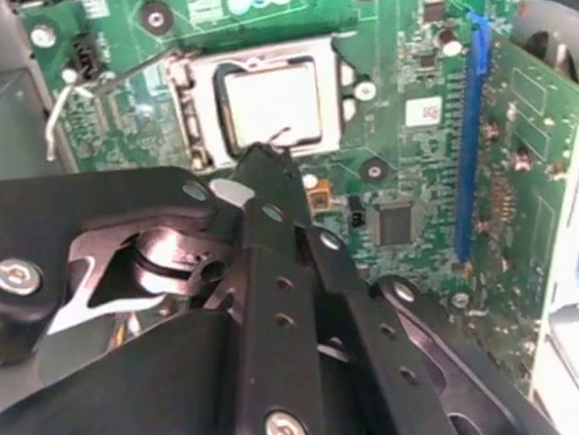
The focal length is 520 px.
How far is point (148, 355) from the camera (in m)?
0.075
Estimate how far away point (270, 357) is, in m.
0.075
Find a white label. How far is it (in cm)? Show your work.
Pixel: (423, 111)
Endpoints: (406, 111), (440, 111)
Size in the image = 440 − 406 = 34 px
True size ≈ 1.3 cm
Depth = focal length × true size / size in the image = 520 × 1.3 / 34 = 19.9 cm
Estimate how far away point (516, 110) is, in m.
0.160
